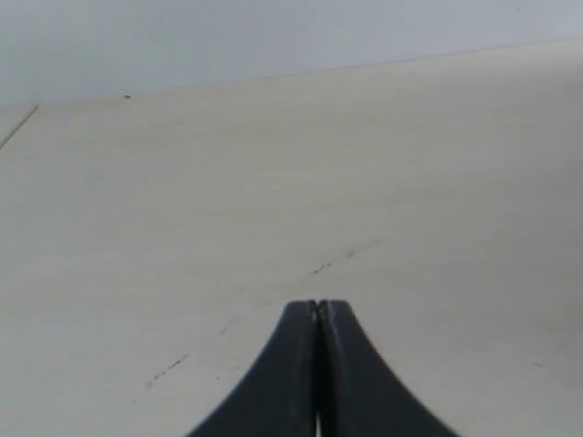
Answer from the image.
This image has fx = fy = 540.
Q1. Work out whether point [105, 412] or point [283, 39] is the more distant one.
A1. Point [283, 39] is deeper.

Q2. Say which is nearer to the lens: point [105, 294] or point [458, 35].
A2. Point [105, 294] sits closer.

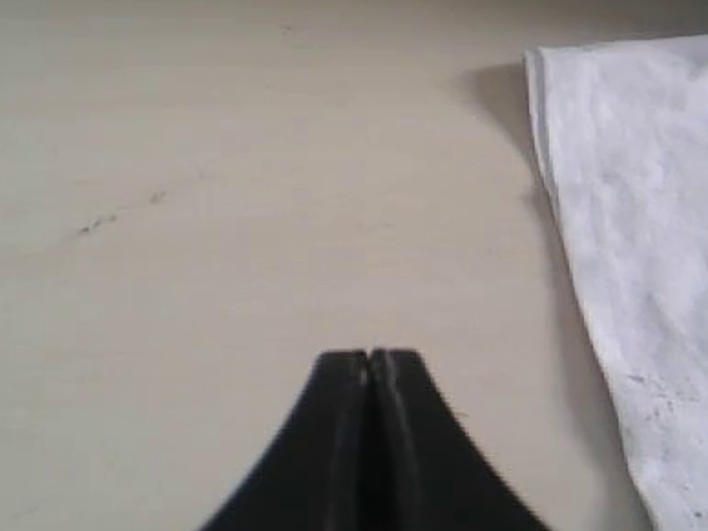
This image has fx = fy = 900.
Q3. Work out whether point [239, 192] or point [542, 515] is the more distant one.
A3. Point [239, 192] is deeper.

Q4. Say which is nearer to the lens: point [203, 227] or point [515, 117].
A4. Point [203, 227] sits closer.

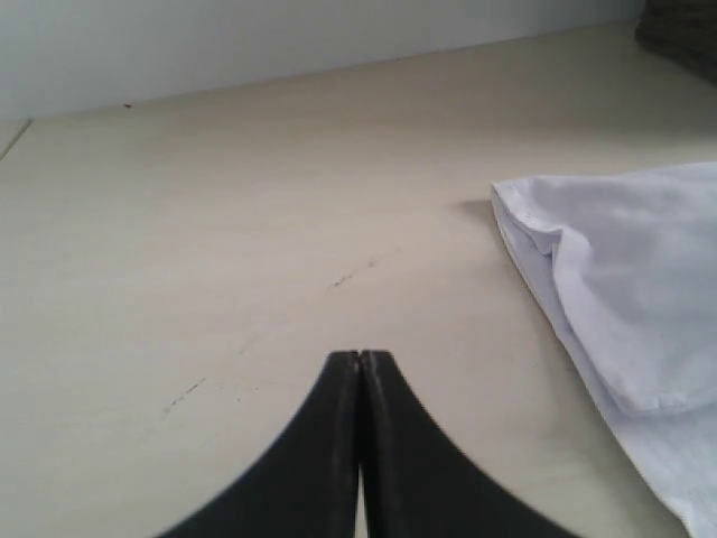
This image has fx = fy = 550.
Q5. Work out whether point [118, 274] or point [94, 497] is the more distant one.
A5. Point [118, 274] is deeper.

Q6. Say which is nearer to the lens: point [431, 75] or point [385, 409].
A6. Point [385, 409] sits closer.

